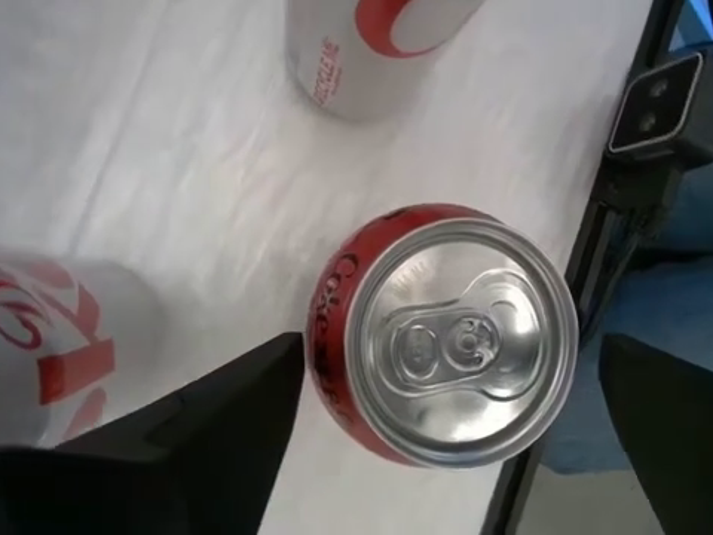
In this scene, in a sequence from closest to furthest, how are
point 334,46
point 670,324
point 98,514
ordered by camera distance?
point 98,514 < point 334,46 < point 670,324

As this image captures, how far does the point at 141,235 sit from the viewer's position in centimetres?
20.5

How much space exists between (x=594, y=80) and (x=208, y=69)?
0.195 m

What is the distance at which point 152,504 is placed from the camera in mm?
58

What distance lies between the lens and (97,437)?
6.5 centimetres

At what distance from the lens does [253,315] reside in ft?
0.695

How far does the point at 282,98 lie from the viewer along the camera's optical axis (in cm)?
21.7

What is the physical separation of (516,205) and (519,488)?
13.9 cm

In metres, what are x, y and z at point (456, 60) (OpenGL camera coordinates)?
(0.049, 0.102, -0.233)

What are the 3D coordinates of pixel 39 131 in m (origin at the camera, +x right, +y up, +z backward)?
(-0.126, 0.054, -0.201)

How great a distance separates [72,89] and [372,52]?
13.0 centimetres

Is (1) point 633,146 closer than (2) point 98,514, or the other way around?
(2) point 98,514

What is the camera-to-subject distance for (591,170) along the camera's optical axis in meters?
0.244

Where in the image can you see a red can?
[453, 341]

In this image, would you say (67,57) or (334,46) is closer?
(334,46)

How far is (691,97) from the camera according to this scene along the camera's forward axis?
0.639 feet

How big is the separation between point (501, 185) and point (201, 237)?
0.143m

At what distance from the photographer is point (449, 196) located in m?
0.230
